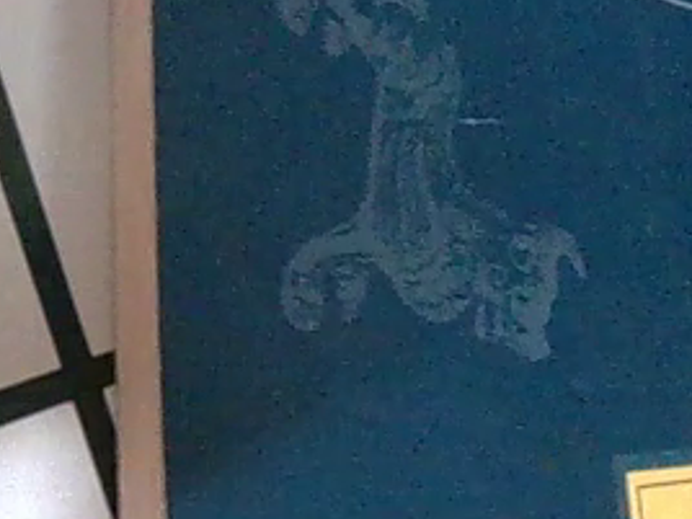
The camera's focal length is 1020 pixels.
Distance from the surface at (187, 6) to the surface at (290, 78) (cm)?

~1.5 cm

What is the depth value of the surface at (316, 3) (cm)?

It's about 13.5 cm away.

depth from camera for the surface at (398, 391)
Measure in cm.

Maybe 13.3 cm.

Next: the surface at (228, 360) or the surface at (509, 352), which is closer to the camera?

It looks like the surface at (228, 360) is nearer.

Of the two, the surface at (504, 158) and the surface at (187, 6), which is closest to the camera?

I'd say the surface at (187, 6).

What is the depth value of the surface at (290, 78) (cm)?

Looks like 13.1 cm.

